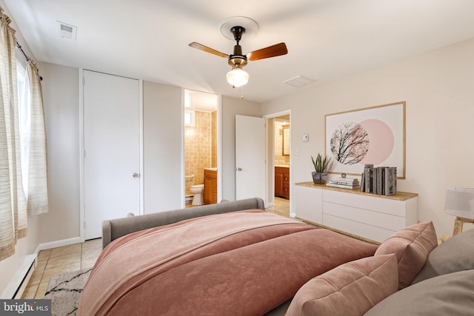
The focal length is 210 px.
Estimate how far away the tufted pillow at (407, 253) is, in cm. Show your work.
Edge pixels: (383, 254), (430, 221)
Physical size: about 22.9 cm
Apparent size = sqrt((430 - 383)^2 + (254 - 221)^2) = 57 px
Depth = focal length * physical size / apparent size = 210 * 22.9 / 57 = 84.4 cm
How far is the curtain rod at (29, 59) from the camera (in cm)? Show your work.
Edge pixels: (16, 41), (42, 80)
Physical size: about 44.5 cm
Apparent size = sqrt((42 - 16)^2 + (80 - 41)^2) = 47 px
Depth = focal length * physical size / apparent size = 210 * 44.5 / 47 = 198.8 cm
